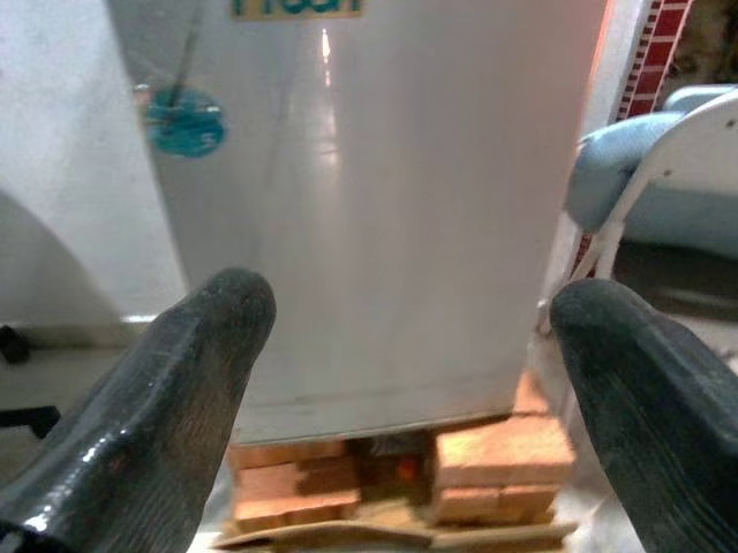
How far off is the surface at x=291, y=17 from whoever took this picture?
about 0.388 meters
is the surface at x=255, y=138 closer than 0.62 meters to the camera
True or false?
true
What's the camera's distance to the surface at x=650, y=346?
about 0.071 meters
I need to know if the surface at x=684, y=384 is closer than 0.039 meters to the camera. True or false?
false
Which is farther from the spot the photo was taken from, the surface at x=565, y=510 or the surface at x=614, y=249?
the surface at x=565, y=510
